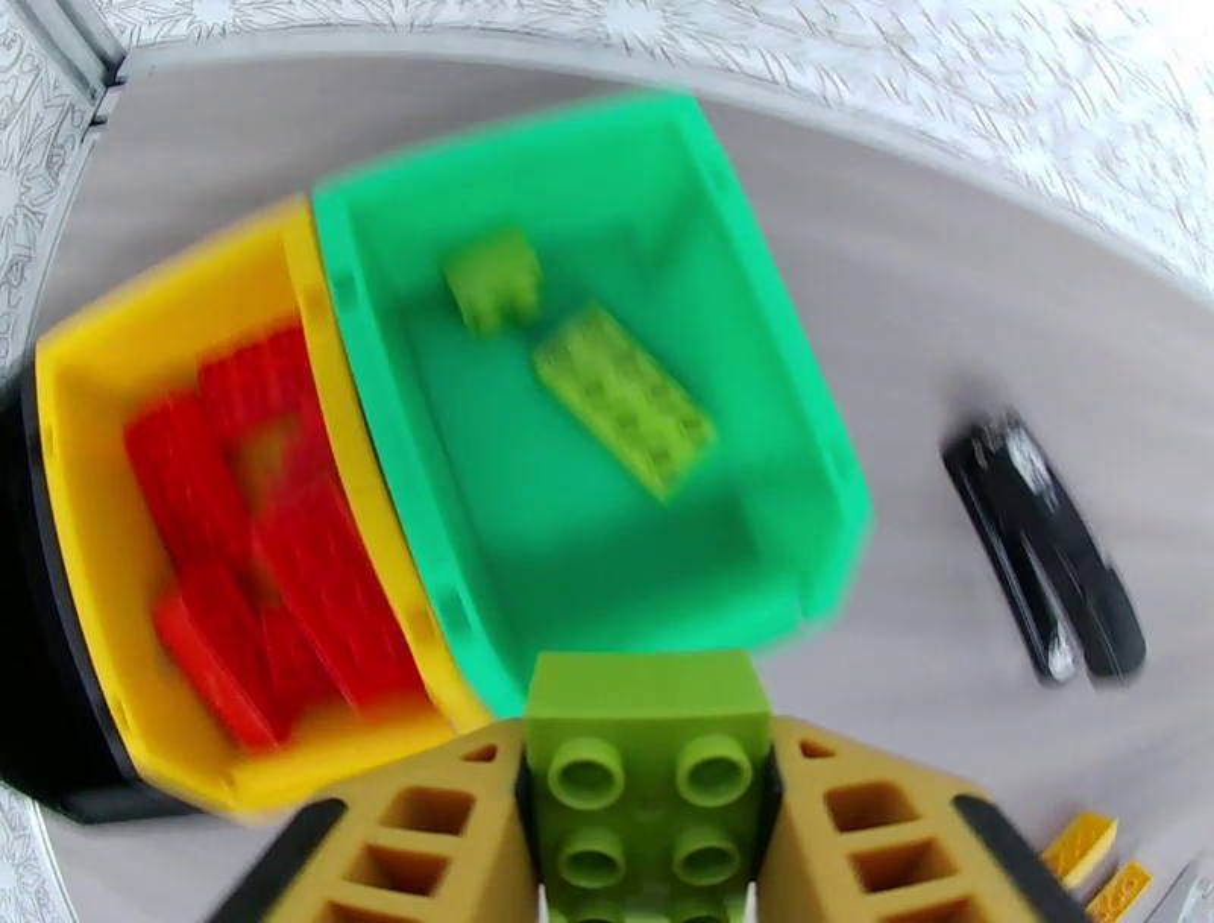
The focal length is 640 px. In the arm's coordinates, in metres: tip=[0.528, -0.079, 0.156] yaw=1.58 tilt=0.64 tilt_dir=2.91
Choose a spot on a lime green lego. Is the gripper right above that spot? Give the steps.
Lime green lego: pixel (647, 744)
Where the gripper would land: (637, 768)
Gap right in the picture ≈ -0.004 m
Gap up in the picture ≈ 0.011 m
Picture right, in the arm's axes = (cos(yaw), sin(yaw)) = (cos(1.58), sin(1.58)) = (-0.009, 1.000)
Picture up, in the arm's axes = (-sin(yaw), cos(yaw)) = (-1.000, -0.009)
Move = gap right × picture right + gap up × picture up = -0.004 × (-0.009, 1.000) + 0.011 × (-1.000, -0.009) = (-0.011, -0.004) m
Target = tip + move = (0.528, -0.079) + (-0.011, -0.004) = (0.517, -0.083) m
Distance to move = √((-0.011)² + (-0.004)²) = 0.012 m
Lined up (within 0.02 m)? 0.012 < 0.02, so yes
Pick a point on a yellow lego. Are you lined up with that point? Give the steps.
Yellow lego: pixel (1081, 847)
Where the gripper would land: (637, 768)
Gap right in the picture ≈ 0.301 m
Gap up in the picture ≈ -0.162 m
Picture right, in the arm's axes = (cos(yaw), sin(yaw)) = (cos(1.58), sin(1.58)) = (-0.009, 1.000)
Picture up, in the arm's axes = (-sin(yaw), cos(yaw)) = (-1.000, -0.009)
Move = gap right × picture right + gap up × picture up = 0.301 × (-0.009, 1.000) + (-0.162) × (-1.000, -0.009) = (0.159, 0.302) m
Target = tip + move = (0.528, -0.079) + (0.159, 0.302) = (0.687, 0.223) m
Distance to move = √(0.159² + 0.302²) = 0.341 m
Lined up (within 0.02 m)? 0.341 ≥ 0.02, so no
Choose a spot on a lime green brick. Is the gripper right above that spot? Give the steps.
Lime green brick: pixel (495, 277)
Where the gripper would land: (637, 768)
Gap right in the picture ≈ -0.027 m
Gap up in the picture ≈ 0.123 m
Picture right, in the arm's axes = (cos(yaw), sin(yaw)) = (cos(1.58), sin(1.58)) = (-0.009, 1.000)
Picture up, in the arm's axes = (-sin(yaw), cos(yaw)) = (-1.000, -0.009)
Move = gap right × picture right + gap up × picture up = -0.027 × (-0.009, 1.000) + 0.123 × (-1.000, -0.009) = (-0.123, -0.028) m
Target = tip + move = (0.528, -0.079) + (-0.123, -0.028) = (0.405, -0.107) m
Distance to move = √((-0.123)² + (-0.028)²) = 0.126 m
Lined up (within 0.02 m)? 0.126 ≥ 0.02, so no
